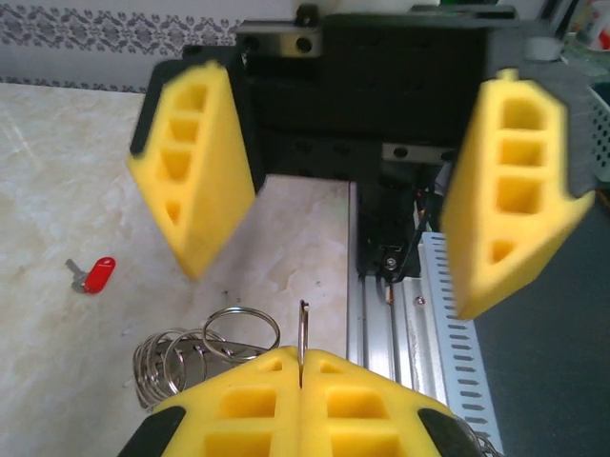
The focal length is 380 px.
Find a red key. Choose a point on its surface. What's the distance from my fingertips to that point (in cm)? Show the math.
Where the fingertips would meet: at (301, 368), depth ≈ 9.4 cm
Red key: at (98, 276), depth ≈ 40.0 cm
Ahead = object depth − fingertip depth = 40.0 − 9.4 = 30.6 cm
Right of the fingertips ≈ -21.6 cm
Down from the fingertips ≈ 1.4 cm
Straight-line distance = √(ahead² + right² + down²) = √(30.6² + (-21.6)² + 1.4²) = 37.5 cm
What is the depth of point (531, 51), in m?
0.104
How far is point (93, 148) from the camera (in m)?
0.554
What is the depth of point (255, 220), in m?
0.468
